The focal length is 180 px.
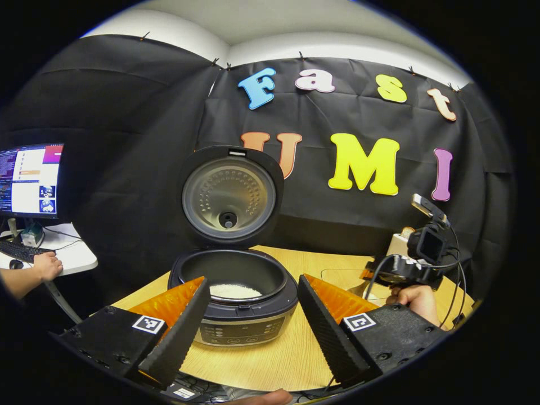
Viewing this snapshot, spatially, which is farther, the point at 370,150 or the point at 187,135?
the point at 187,135

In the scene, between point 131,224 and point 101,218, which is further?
point 131,224

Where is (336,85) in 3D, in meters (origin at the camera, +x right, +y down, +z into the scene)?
(0.366, -0.690, 0.705)

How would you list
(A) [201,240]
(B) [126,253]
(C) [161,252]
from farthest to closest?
1. (C) [161,252]
2. (B) [126,253]
3. (A) [201,240]

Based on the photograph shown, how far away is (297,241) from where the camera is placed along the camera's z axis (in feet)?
2.677

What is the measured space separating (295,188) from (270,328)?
2.195 feet

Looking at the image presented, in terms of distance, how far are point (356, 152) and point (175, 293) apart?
82.0cm

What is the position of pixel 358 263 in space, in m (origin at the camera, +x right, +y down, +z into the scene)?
(0.379, 0.288, 0.655)

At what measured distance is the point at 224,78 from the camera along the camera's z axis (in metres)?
0.894

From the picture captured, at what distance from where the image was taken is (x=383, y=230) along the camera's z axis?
704mm

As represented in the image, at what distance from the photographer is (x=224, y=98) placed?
0.898 meters

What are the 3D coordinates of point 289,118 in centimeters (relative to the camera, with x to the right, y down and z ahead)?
(10.8, -47.5, 80.6)

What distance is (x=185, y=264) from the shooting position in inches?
10.94

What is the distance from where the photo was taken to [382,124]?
2.136ft

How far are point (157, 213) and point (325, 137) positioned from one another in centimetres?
91.9

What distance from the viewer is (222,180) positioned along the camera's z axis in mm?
341

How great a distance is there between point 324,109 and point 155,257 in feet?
4.018

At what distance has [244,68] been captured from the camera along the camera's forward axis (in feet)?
2.871

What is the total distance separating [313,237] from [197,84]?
1179mm

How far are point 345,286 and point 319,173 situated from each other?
52.9 centimetres

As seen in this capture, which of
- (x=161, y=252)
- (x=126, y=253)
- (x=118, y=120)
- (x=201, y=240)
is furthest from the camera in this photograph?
(x=161, y=252)

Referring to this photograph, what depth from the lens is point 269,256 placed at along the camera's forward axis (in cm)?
36.1

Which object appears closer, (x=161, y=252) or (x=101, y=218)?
(x=101, y=218)
